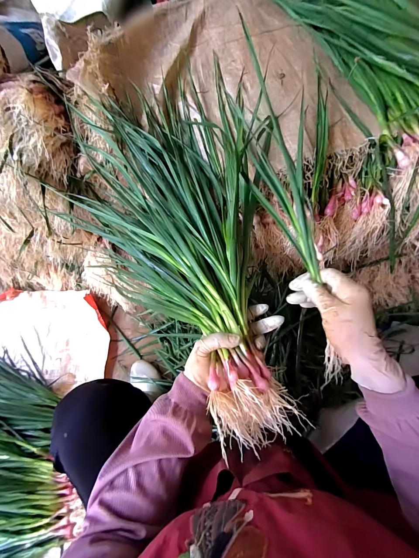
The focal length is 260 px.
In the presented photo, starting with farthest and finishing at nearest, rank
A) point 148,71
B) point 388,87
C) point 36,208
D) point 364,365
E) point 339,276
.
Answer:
point 36,208 → point 148,71 → point 388,87 → point 339,276 → point 364,365

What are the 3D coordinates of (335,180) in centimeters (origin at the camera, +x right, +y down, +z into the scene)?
(22.0, -17.3, 45.9)

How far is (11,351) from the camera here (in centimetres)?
83.9

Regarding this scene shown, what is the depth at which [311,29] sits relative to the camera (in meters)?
0.53

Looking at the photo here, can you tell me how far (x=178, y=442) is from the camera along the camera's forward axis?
1.077 ft

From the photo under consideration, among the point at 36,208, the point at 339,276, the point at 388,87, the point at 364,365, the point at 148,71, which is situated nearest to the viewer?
the point at 364,365

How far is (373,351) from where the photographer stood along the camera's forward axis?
288 mm

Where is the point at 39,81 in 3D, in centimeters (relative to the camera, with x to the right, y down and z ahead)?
(-31.1, -36.2, 48.0)

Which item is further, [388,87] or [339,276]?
[388,87]

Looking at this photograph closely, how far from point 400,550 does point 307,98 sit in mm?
583

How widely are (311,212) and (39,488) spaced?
820 mm

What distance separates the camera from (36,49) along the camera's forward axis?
54.6cm

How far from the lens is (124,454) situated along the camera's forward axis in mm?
344

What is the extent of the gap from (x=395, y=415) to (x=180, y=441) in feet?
0.81

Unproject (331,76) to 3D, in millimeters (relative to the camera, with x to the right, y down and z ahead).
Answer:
(223, -372, 480)

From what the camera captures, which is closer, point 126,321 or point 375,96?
point 375,96

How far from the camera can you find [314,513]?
0.23m

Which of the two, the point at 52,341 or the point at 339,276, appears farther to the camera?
the point at 52,341

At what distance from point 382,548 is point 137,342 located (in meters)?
0.74

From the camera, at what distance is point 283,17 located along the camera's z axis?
541 millimetres

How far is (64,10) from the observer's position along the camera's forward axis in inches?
31.32

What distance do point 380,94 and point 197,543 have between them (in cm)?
67.9

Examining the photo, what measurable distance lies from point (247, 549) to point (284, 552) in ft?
0.09
